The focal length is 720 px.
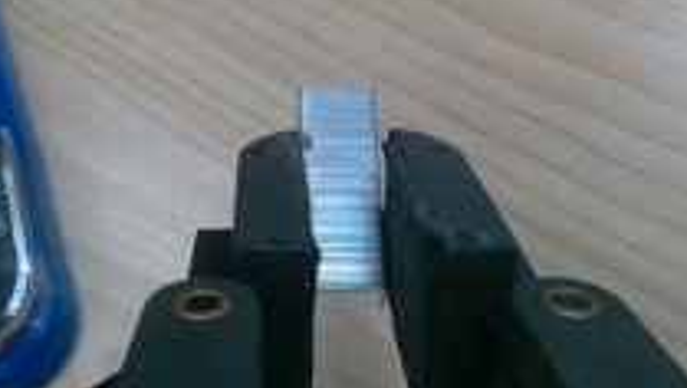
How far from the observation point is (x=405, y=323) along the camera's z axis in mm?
85

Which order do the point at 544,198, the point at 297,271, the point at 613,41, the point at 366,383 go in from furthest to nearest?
the point at 613,41 > the point at 544,198 > the point at 366,383 > the point at 297,271

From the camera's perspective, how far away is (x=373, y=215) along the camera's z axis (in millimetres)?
94

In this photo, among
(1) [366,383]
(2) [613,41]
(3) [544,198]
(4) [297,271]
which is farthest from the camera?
(2) [613,41]

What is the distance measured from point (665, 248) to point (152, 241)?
0.332 ft

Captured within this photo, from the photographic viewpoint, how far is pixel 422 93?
16.5 cm

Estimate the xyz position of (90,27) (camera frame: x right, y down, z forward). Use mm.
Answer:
(-65, -42, 176)

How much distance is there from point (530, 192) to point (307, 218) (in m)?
0.083

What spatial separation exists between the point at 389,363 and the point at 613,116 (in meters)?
0.076

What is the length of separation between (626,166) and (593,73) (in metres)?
0.026

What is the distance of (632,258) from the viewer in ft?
0.469

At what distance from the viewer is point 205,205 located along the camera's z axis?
149mm

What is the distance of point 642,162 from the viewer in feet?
0.507

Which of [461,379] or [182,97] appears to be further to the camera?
[182,97]

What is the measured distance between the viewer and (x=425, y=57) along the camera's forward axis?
0.558 feet

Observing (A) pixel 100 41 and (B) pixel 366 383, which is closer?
(B) pixel 366 383

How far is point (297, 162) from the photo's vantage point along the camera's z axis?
9.0 cm

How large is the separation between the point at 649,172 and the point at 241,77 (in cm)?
9.1

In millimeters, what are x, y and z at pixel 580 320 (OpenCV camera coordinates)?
(22, 12, 70)

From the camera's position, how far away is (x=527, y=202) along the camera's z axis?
0.490 ft

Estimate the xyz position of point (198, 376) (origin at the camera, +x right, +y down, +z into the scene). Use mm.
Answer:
(-12, 15, 61)

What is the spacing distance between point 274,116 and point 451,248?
96mm
